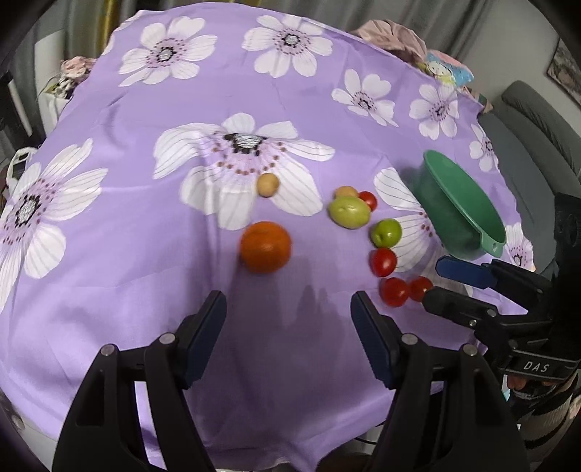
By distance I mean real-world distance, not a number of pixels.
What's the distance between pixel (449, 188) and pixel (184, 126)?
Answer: 49.0cm.
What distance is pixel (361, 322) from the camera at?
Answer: 9.7cm.
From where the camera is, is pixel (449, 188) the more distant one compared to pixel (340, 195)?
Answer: Yes.
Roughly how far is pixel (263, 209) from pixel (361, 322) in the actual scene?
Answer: 16.3cm.
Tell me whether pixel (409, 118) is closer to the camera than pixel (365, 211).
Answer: No.
